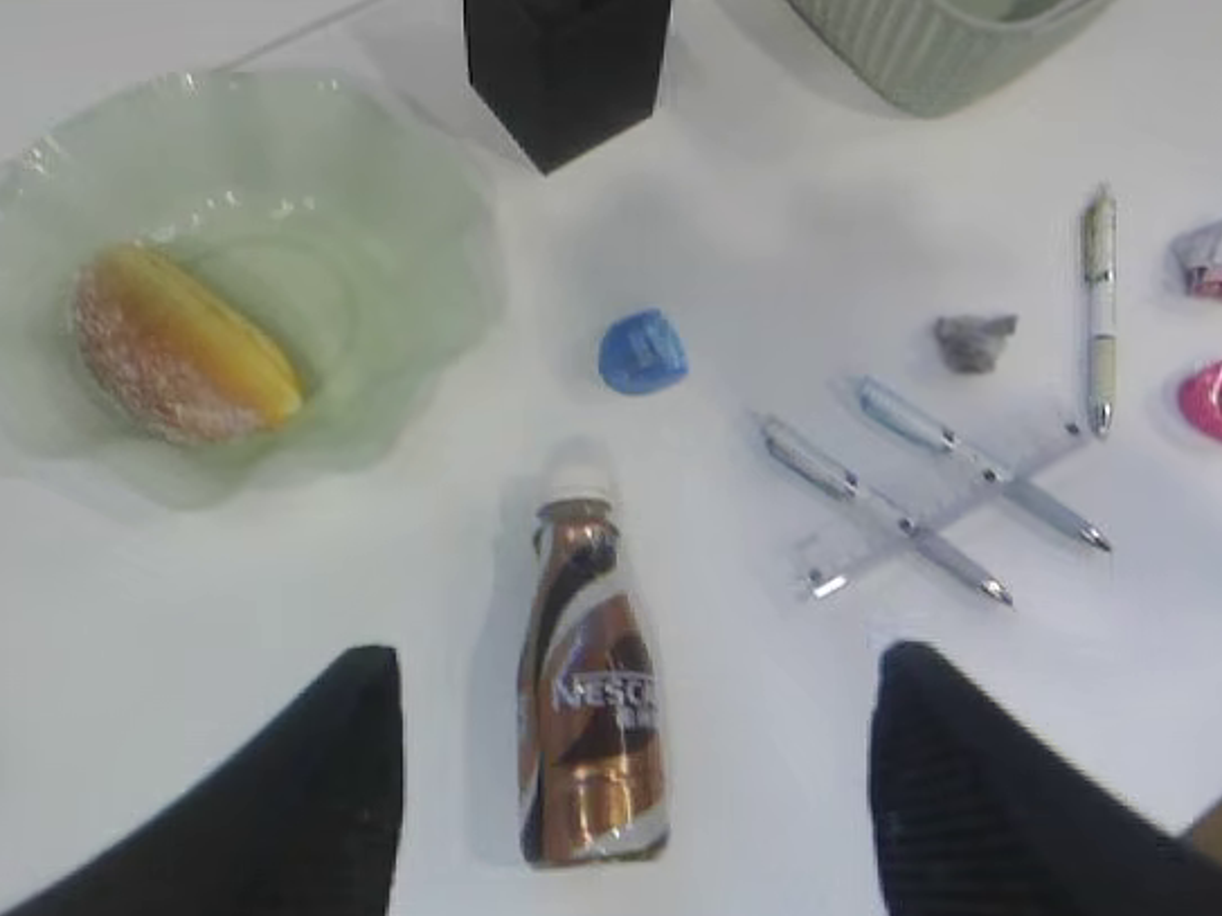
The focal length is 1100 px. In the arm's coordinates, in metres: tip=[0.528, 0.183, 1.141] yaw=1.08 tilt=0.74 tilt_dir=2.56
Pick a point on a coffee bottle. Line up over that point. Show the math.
Coffee bottle: pixel (588, 725)
Spot straight below the gripper: (555, 817)
Offset right in the image ≈ 0.012 m
Offset up in the image ≈ 0.033 m
Image right, in the arm's axes = (cos(yaw), sin(yaw)) = (cos(1.08), sin(1.08)) = (0.471, 0.882)
Image up, in the arm's axes = (-sin(yaw), cos(yaw)) = (-0.882, 0.471)
Move = offset right × image right + offset up × image up = 0.012 × (0.471, 0.882) + 0.033 × (-0.882, 0.471) = (-0.023, 0.026) m
Target = tip + move = (0.528, 0.183) + (-0.023, 0.026) = (0.505, 0.209) m
Distance to move = √((-0.023)² + 0.026²) = 0.035 m
Lined up already (within 0.02 m)? 0.035 ≥ 0.02, so no
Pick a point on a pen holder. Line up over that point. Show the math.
Pen holder: pixel (568, 79)
Spot straight below the gripper: (555, 817)
Offset right in the image ≈ -0.004 m
Offset up in the image ≈ 0.323 m
Image right, in the arm's axes = (cos(yaw), sin(yaw)) = (cos(1.08), sin(1.08)) = (0.471, 0.882)
Image up, in the arm's axes = (-sin(yaw), cos(yaw)) = (-0.882, 0.471)
Move = offset right × image right + offset up × image up = -0.004 × (0.471, 0.882) + 0.323 × (-0.882, 0.471) = (-0.287, 0.149) m
Target = tip + move = (0.528, 0.183) + (-0.287, 0.149) = (0.241, 0.332) m
Distance to move = √((-0.287)² + 0.149²) = 0.323 m
Lined up already (within 0.02 m)? 0.323 ≥ 0.02, so no
